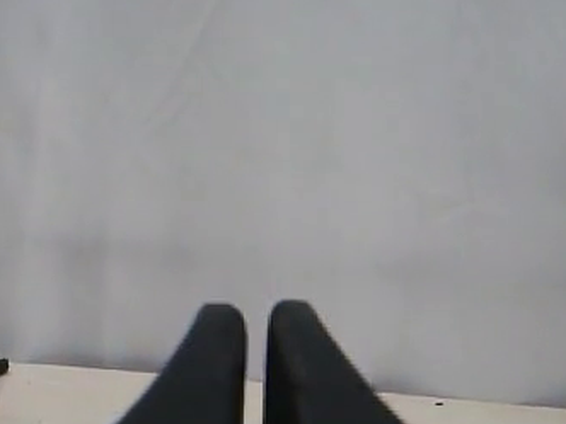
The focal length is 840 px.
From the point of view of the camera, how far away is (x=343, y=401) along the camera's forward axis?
0.089 m

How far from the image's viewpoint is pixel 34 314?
749mm

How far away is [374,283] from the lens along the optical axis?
736mm

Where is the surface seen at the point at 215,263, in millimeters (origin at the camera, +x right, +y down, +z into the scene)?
(-59, 45, 732)

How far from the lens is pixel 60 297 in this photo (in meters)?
0.744

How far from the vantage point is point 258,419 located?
0.123 meters

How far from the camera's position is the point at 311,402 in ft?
0.291

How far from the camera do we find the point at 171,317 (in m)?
0.747

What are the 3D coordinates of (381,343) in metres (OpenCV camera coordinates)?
(0.085, 0.115, 0.751)

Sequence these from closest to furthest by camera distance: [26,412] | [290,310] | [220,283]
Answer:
[290,310]
[26,412]
[220,283]

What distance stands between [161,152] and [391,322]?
0.817 feet

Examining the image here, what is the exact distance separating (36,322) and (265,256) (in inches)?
8.50

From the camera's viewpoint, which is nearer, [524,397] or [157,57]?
[157,57]

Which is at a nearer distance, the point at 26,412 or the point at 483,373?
the point at 26,412

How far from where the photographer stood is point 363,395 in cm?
9.1

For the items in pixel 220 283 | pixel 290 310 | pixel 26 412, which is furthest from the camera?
pixel 220 283

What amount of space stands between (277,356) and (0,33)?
2.101 feet

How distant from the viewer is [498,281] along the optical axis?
0.734 meters

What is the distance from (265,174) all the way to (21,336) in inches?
10.56

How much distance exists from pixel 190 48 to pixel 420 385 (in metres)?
0.358

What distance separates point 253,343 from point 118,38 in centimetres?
29.1

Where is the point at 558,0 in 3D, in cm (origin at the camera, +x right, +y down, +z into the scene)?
(21.4, -16.5, 66.6)

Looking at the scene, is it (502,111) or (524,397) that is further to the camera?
(524,397)
